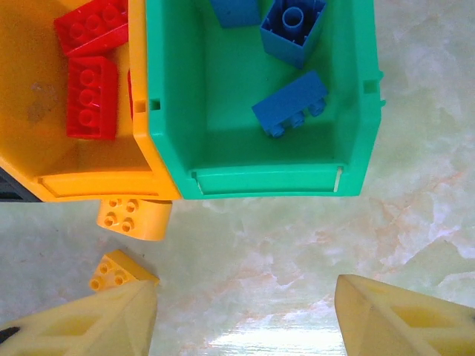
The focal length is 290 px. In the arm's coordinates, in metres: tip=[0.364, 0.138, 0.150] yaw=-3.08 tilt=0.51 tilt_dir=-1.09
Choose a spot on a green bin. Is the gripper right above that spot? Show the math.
Green bin: pixel (267, 182)
Where the gripper would land: (283, 229)
Error right in the image ≈ -0.006 m
Error up in the image ≈ 0.036 m
Image right, in the arm's axes = (cos(yaw), sin(yaw)) = (cos(-3.08), sin(-3.08)) = (-0.998, -0.062)
Image up, in the arm's axes = (-sin(yaw), cos(yaw)) = (0.062, -0.998)
Move = error right * image right + error up * image up = -0.006 * (-0.998, -0.062) + 0.036 * (0.062, -0.998) = (0.008, -0.036) m
New position = tip + move = (0.364, 0.138) + (0.008, -0.036) = (0.372, 0.102) m
Length of the move = sqrt(0.008^2 + (-0.036)^2) = 0.037 m
Lined up (within 0.02 m)? 0.037 >= 0.02, so no
